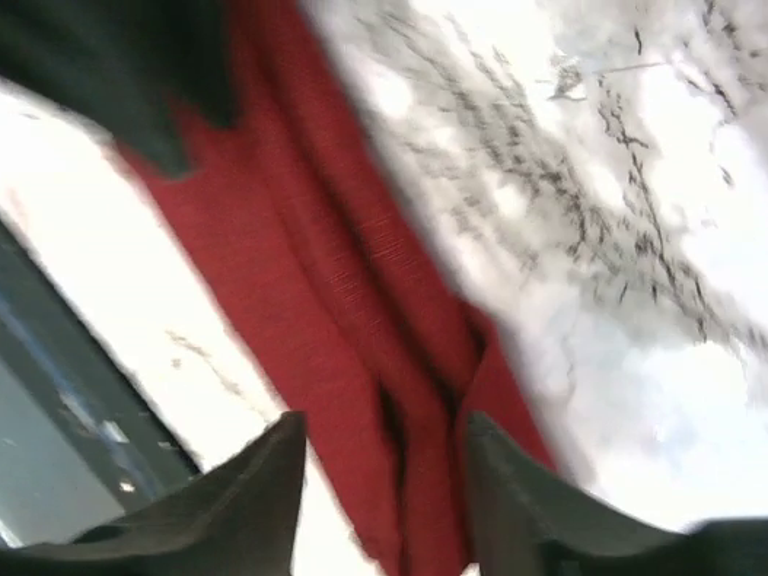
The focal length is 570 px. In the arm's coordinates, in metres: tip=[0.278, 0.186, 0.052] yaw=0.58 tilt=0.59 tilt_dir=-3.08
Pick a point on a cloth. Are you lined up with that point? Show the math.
Cloth: at (284, 216)
Spot straight below the gripper: (428, 378)
Error right in the picture: about -0.050 m
Error up in the picture: about 0.039 m
Picture right, in the arm's axes = (cos(yaw), sin(yaw)) = (cos(0.58), sin(0.58)) = (0.836, 0.548)
Picture up, in the arm's axes = (-sin(yaw), cos(yaw)) = (-0.548, 0.836)
Move = error right * picture right + error up * picture up = -0.050 * (0.836, 0.548) + 0.039 * (-0.548, 0.836) = (-0.063, 0.005) m
Target = tip + move = (0.278, 0.186) + (-0.063, 0.005) = (0.215, 0.191) m
Length of the move = sqrt((-0.063)^2 + 0.005^2) = 0.063 m
Lined up (within 0.02 m)? 0.063 >= 0.02, so no
